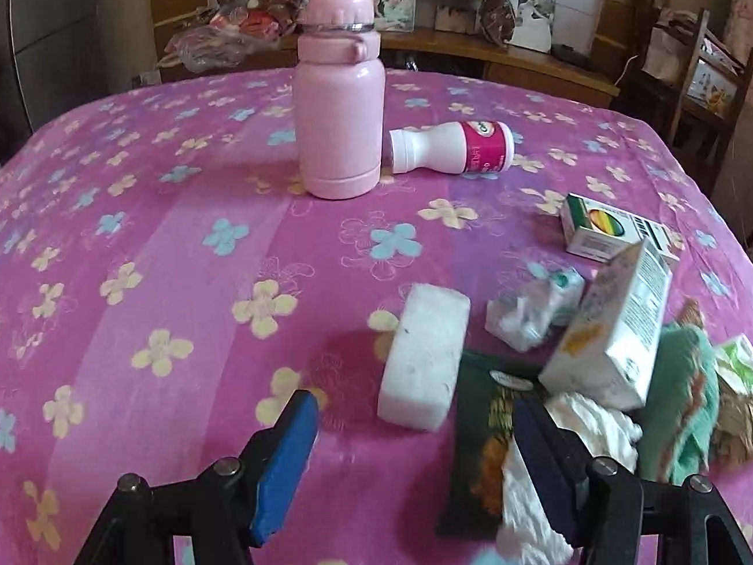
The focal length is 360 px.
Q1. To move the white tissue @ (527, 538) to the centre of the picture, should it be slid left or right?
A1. left

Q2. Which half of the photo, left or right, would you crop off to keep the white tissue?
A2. left

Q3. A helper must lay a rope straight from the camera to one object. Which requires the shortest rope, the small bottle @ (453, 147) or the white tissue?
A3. the white tissue

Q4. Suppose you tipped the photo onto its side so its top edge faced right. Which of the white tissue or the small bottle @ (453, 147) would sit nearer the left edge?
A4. the white tissue

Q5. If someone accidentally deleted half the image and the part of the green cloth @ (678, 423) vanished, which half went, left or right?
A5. right

